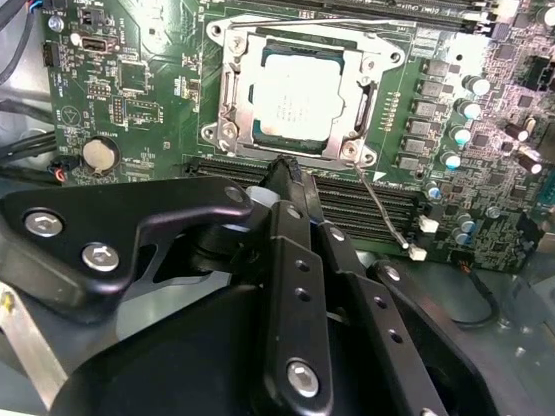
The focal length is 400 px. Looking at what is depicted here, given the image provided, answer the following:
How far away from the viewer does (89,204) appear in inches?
3.26

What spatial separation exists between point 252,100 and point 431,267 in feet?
0.513

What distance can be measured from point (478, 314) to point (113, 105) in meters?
0.240

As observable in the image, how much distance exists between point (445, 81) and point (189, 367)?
0.662 ft

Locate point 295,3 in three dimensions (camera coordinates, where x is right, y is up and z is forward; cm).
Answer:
(0.9, 10.2, 19.8)

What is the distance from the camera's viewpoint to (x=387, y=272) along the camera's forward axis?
120 millimetres

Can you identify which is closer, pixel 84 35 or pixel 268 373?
pixel 268 373

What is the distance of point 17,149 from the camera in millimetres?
254

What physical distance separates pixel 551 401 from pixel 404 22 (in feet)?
0.618

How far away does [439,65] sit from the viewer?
203mm

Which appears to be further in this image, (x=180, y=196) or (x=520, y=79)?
(x=520, y=79)

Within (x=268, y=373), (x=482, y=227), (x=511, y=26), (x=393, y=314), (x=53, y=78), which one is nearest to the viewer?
(x=268, y=373)

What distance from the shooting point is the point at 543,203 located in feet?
0.786

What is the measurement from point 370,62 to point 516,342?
0.534 feet

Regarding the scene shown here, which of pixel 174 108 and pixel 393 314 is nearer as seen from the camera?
pixel 393 314

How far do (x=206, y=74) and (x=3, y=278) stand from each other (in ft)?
0.567

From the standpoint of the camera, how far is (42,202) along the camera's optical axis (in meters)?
0.077

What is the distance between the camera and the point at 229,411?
2.44 inches

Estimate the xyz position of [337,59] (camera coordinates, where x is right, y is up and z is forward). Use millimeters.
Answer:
(31, 76, 206)

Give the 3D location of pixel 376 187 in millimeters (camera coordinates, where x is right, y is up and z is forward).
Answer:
(60, 12, 243)

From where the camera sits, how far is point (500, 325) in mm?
216

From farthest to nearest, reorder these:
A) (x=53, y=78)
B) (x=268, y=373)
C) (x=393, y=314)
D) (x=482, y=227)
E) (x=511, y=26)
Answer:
(x=482, y=227), (x=53, y=78), (x=511, y=26), (x=393, y=314), (x=268, y=373)

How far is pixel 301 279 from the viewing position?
91 mm
